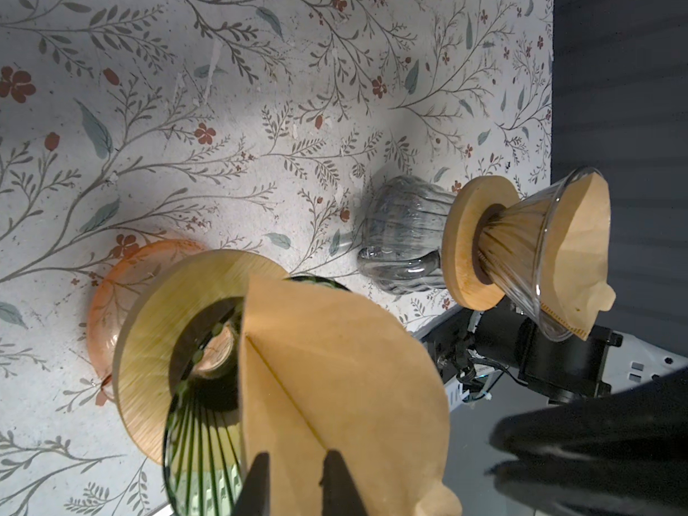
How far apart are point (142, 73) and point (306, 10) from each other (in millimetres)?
141

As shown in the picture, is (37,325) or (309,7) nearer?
(37,325)

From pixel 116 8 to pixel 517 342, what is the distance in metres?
0.485

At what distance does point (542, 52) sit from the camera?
0.564m

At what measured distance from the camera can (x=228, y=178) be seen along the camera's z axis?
265mm

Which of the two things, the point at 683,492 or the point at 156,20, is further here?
the point at 156,20

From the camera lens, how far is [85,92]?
19.7cm

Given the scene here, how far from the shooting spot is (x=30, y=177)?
7.25 inches

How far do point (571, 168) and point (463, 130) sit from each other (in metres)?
0.332

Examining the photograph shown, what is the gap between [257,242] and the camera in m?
0.288

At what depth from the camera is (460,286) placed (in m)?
0.290

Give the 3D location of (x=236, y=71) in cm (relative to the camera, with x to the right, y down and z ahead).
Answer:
(-7.7, -12.3, 25.9)

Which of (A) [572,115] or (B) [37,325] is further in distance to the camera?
(A) [572,115]

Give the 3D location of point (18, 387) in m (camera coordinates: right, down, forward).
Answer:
(-0.186, 0.069, 0.191)

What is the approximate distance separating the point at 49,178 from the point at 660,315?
0.823 meters

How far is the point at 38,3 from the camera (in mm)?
178

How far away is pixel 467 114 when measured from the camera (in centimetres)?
46.1
